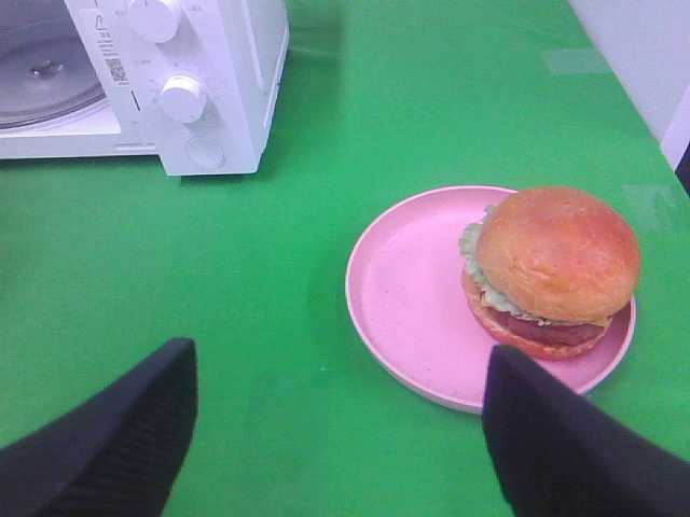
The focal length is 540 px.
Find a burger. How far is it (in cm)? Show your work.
Position in the image: (552, 269)
Edges: (487, 329), (610, 206)
Apparent size = √((610 - 487)² + (329 - 206)²) = 174 px
Real size ≈ 11.6 cm
Distance from the camera = focal length · real size / apparent size = 540 · 11.6 / 174 = 36.0 cm
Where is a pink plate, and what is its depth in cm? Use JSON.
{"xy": [416, 291], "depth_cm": 43.4}
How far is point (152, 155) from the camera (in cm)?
58.4
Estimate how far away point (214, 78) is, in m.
0.452
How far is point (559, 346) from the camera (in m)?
0.368
